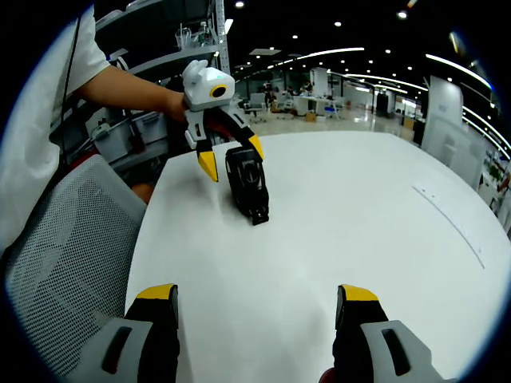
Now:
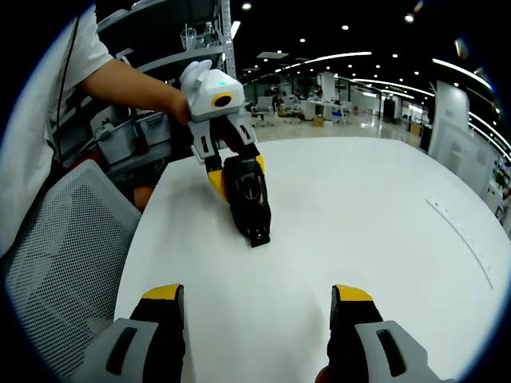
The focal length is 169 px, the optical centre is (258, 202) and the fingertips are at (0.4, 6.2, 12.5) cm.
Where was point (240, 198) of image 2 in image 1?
[242, 182]
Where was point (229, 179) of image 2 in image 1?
[232, 166]
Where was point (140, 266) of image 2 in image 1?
[149, 252]
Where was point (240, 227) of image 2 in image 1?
[242, 209]
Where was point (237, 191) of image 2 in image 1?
[239, 177]
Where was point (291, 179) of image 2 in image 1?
[286, 168]
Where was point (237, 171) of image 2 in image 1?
[238, 159]
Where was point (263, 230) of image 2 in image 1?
[263, 210]
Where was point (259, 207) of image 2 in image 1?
[258, 190]
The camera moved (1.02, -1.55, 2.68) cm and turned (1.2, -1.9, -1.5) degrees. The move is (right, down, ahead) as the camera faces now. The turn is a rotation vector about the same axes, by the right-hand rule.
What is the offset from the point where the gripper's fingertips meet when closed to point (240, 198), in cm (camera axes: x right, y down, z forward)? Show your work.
Same point in image 1: (242, 182)
Lens distortion: too large to triangulate
Depth ≈ 20.2 cm
Right of the camera = (x - centre x) × depth / focal length = (240 - 258) × 20.2 / 169 = -2.2 cm
Down from the camera = (y - centre y) × depth / focal length = (198 - 202) × 20.2 / 169 = -0.5 cm
From the fingertips = (right, down, depth) - fingertips = (-2.2, -0.5, 20.2) - (0.4, 6.2, 12.5) = (-2.6, -6.7, 7.7) cm
Between the fingers? no
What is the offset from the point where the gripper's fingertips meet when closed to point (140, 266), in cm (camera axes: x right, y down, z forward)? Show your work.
Same point in image 1: (149, 252)
Lens distortion: too large to triangulate
Depth ≈ 18.2 cm
Right of the camera ≈ -16.5 cm
Down from the camera ≈ 8.9 cm
From the fingertips = (right, down, depth) - fingertips = (-16.5, 8.9, 18.2) - (0.4, 6.2, 12.5) = (-16.9, 2.7, 5.7) cm
Between the fingers? no
